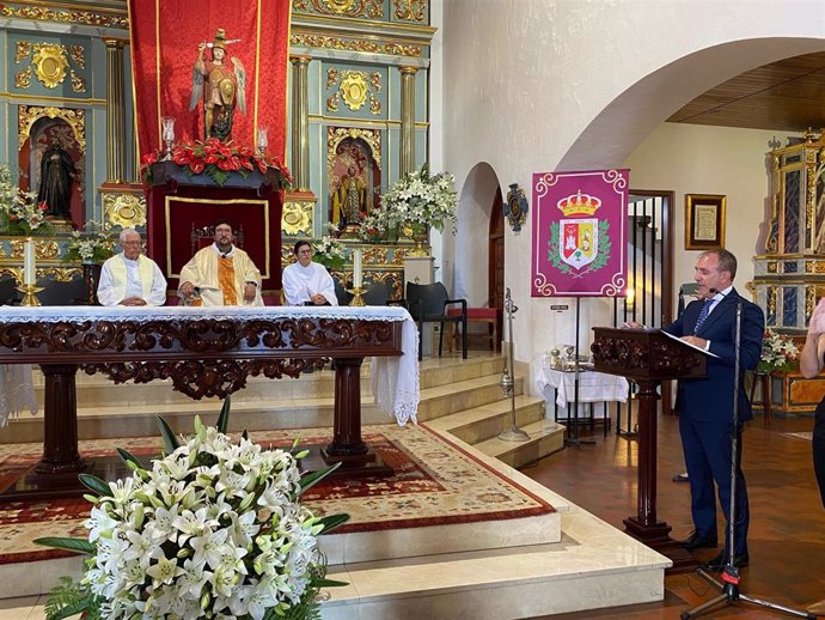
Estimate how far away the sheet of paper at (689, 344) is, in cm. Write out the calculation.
Endpoints: (661, 329), (718, 358)
Physical size ≈ 31.4 cm
Size in pixels = √((718 − 661)² + (358 − 329)²) = 64 px
Focal length ≈ 700 px
Depth = focal length × physical size ÷ size in pixels = 700 × 31.4 ÷ 64 = 343.4 cm
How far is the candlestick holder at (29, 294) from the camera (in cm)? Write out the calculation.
Endpoints: (20, 289), (43, 289)
Physical size ≈ 12.6 cm
Size in pixels = 43 − 20 = 23 px
Depth = focal length × physical size ÷ size in pixels = 700 × 12.6 ÷ 23 = 383.5 cm
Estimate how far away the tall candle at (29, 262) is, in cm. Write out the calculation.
Endpoints: (29, 237), (29, 286)
Physical size ≈ 27.5 cm
Size in pixels = 286 − 237 = 49 px
Depth = focal length × physical size ÷ size in pixels = 700 × 27.5 ÷ 49 = 392.9 cm
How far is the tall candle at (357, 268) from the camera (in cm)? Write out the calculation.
Endpoints: (357, 249), (357, 288)
Physical size ≈ 25.7 cm
Size in pixels = 288 − 249 = 39 px
Depth = focal length × physical size ÷ size in pixels = 700 × 25.7 ÷ 39 = 461.3 cm
